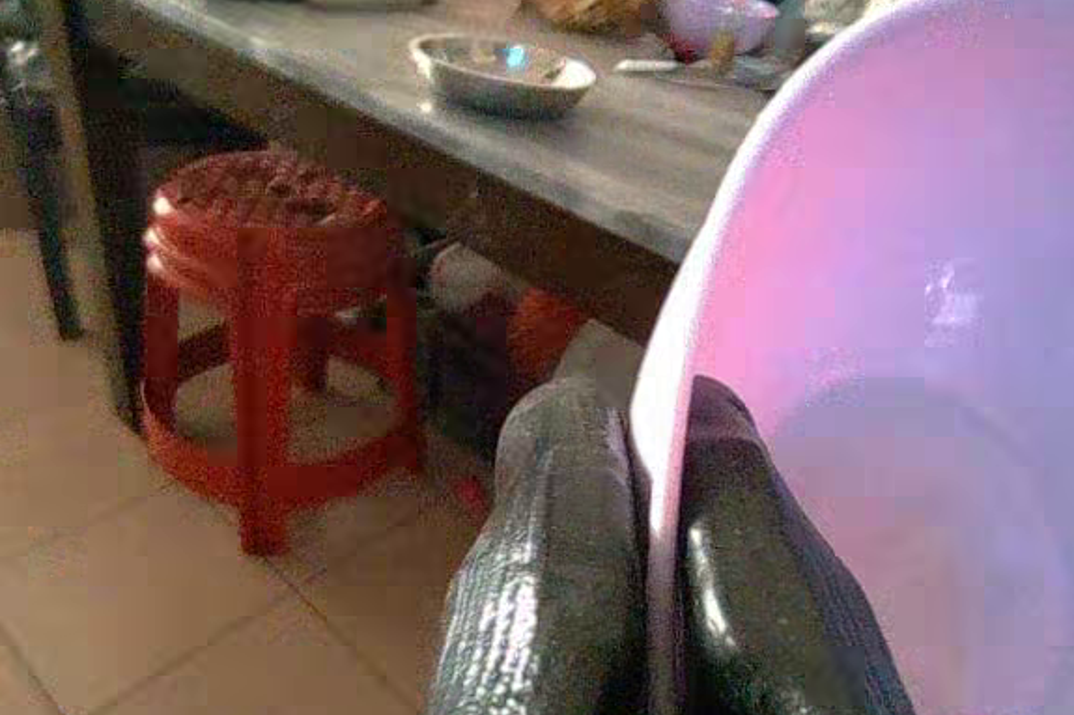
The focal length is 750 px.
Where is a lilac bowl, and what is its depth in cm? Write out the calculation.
Pixel: (692, 4)
Edge pixels: (665, 20), (772, 20)
Size in pixels = 772 − 665 = 107 px
Physical size ≈ 11.9 cm
Depth = focal length × physical size / size in pixels = 750 × 11.9 / 107 = 83.4 cm
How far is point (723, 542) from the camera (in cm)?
6.3
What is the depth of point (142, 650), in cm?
87.4
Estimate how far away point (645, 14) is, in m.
0.86
